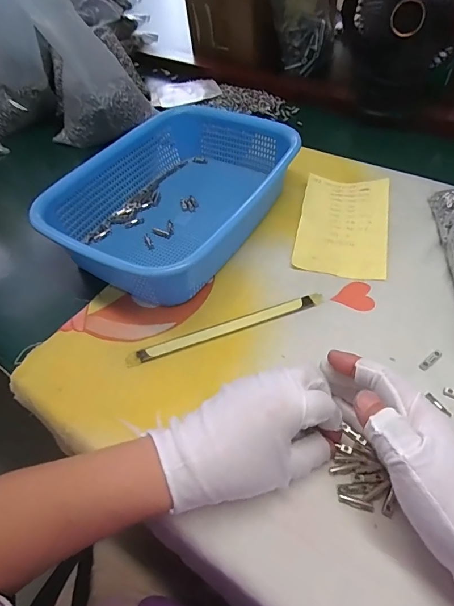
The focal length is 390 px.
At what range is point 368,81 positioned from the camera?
55.3 centimetres

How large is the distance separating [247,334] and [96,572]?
32.1 cm

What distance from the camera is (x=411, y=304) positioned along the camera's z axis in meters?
0.37

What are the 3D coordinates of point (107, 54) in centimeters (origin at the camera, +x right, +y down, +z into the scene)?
(-17.6, -36.6, 57.4)

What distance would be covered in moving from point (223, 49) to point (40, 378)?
2.170 ft

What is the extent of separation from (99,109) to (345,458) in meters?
0.54

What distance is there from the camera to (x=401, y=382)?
262mm

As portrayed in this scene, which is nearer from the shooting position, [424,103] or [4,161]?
[424,103]

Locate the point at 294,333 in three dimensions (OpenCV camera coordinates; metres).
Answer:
(0.064, 0.029, 0.368)

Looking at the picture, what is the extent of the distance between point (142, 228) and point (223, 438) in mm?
295

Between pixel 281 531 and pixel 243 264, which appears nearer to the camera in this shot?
pixel 281 531

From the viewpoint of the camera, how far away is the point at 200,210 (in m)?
0.49

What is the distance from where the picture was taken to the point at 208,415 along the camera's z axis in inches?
10.69

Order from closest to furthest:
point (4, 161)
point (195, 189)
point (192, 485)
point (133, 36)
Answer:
1. point (192, 485)
2. point (195, 189)
3. point (4, 161)
4. point (133, 36)

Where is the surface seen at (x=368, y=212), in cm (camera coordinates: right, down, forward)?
(16.8, -10.7, 45.7)

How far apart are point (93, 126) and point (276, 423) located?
0.52 m

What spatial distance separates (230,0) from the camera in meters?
0.64

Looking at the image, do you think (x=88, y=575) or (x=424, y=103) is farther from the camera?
(x=424, y=103)

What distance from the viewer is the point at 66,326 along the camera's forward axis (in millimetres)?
389

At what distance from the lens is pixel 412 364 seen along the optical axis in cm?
33.8

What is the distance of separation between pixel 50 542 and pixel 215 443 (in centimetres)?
12.6

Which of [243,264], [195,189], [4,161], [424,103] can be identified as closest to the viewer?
[243,264]

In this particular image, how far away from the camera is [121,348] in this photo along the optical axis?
1.215 ft
